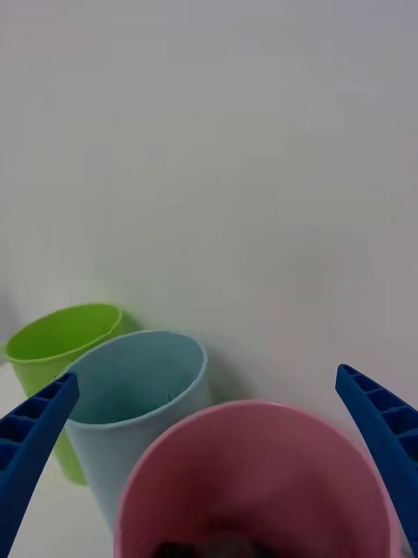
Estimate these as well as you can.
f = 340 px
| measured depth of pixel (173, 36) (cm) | 31 |
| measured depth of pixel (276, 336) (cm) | 36 |
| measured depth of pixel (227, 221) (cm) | 35 |
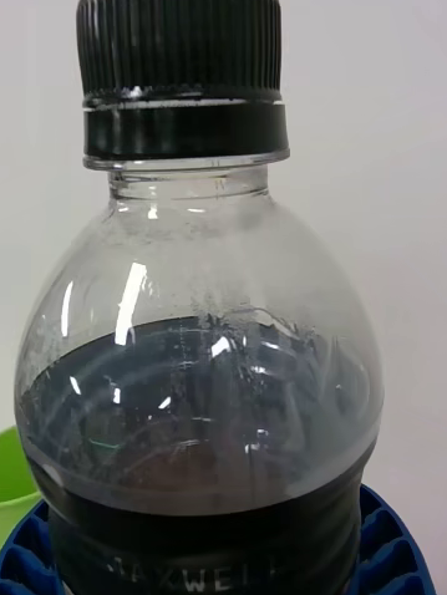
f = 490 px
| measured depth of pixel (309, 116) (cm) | 28 |
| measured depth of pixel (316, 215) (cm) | 30 |
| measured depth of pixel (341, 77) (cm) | 27 |
